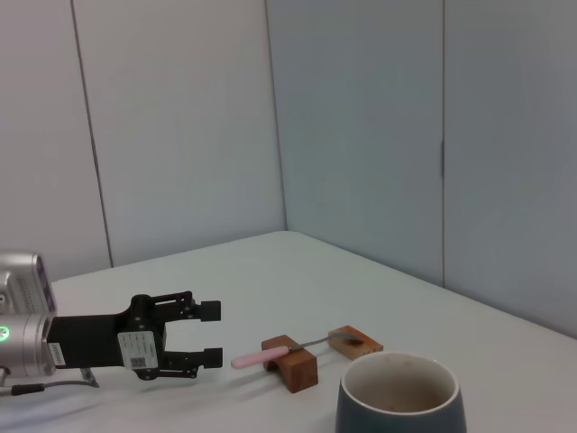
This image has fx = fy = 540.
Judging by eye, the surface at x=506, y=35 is twenty-three inches from the camera.
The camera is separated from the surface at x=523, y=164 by twenty-four inches.
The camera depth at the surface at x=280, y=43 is thirty-eight inches.
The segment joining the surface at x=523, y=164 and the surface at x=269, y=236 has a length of twenty-one inches.
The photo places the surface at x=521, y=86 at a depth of twenty-three inches.
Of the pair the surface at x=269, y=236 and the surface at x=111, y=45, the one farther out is the surface at x=269, y=236.
